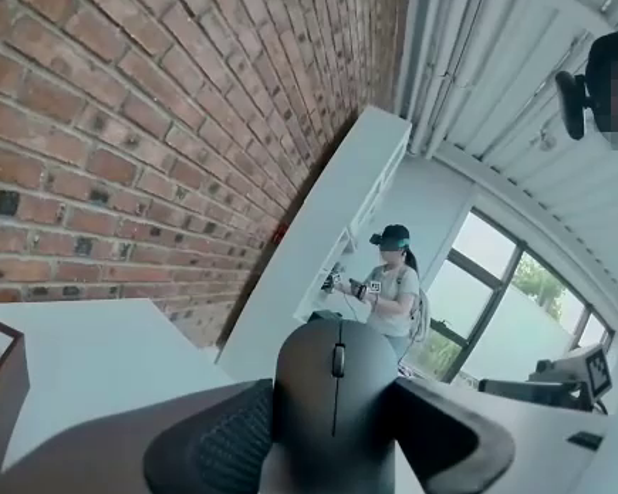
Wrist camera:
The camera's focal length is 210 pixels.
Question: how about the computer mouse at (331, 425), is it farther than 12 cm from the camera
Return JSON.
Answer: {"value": false}

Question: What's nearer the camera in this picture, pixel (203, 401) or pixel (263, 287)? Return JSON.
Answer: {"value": "pixel (203, 401)"}

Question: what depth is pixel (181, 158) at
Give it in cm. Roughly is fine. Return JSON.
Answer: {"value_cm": 48}

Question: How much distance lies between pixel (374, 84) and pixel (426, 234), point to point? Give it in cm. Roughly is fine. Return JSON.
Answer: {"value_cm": 154}

